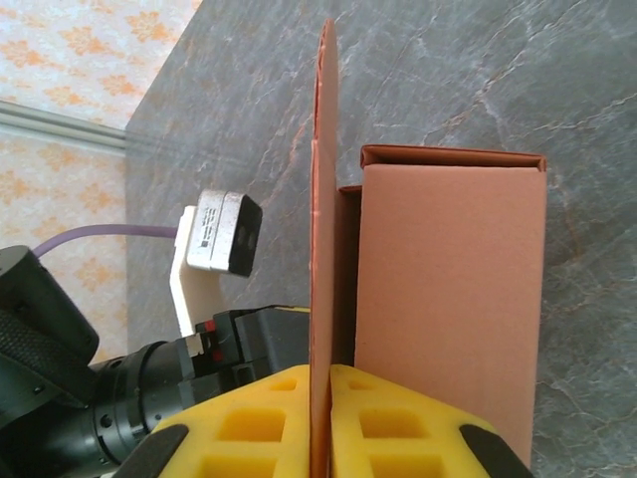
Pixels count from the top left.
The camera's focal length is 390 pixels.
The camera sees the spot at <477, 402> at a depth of 3.7 inches.
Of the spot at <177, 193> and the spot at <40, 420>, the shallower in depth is the spot at <40, 420>.
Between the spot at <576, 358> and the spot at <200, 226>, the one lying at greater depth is the spot at <200, 226>.
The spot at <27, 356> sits 6.4 inches from the camera.
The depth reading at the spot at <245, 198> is 7.9 inches.
